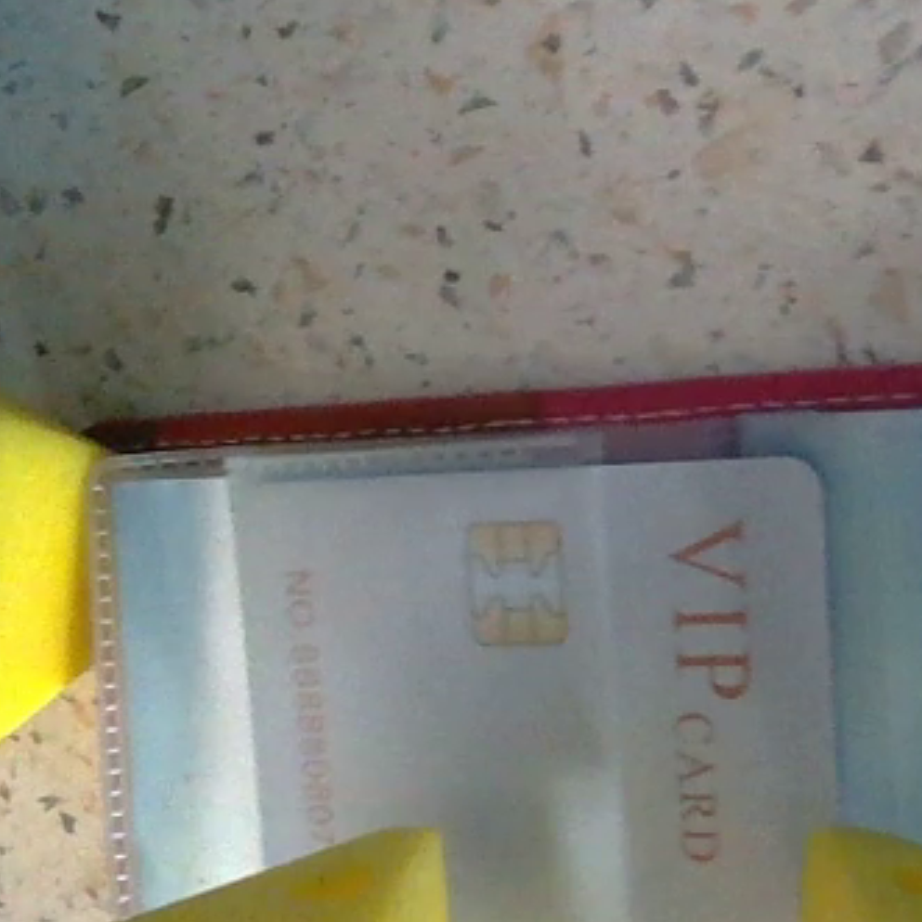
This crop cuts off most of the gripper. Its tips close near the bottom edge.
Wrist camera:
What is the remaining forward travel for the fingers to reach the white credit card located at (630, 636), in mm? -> Roughly 14 mm.
